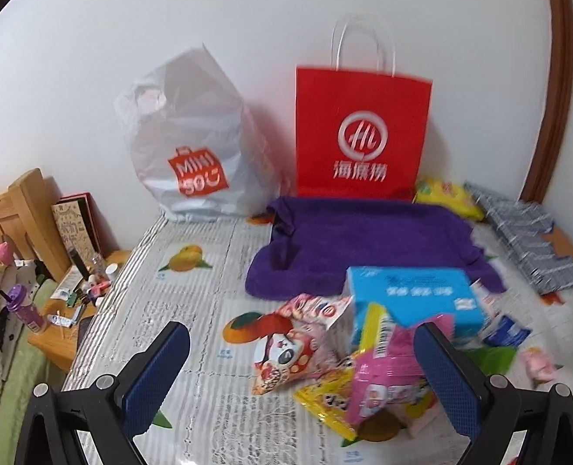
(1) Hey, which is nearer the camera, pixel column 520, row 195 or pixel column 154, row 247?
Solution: pixel column 154, row 247
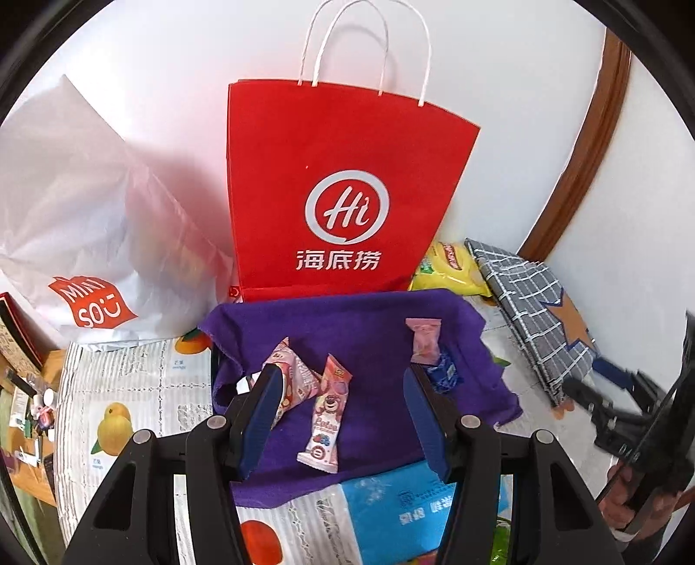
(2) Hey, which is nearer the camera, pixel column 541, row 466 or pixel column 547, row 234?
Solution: pixel column 541, row 466
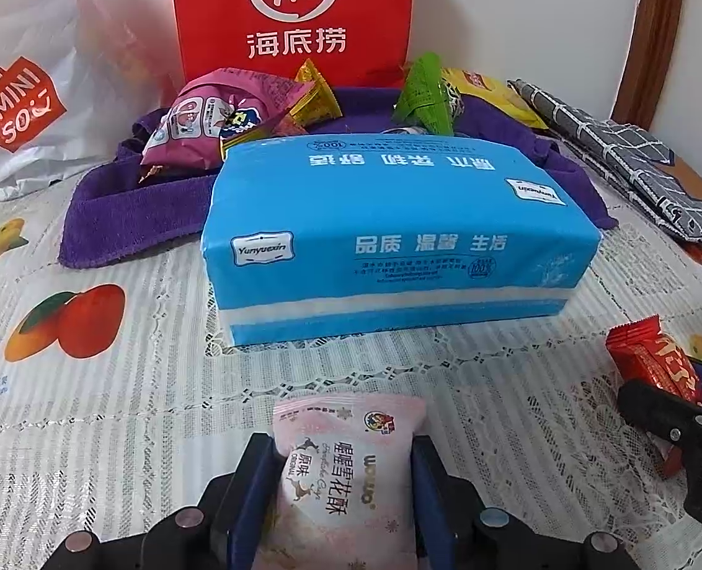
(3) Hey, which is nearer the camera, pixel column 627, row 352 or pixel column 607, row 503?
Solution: pixel column 607, row 503
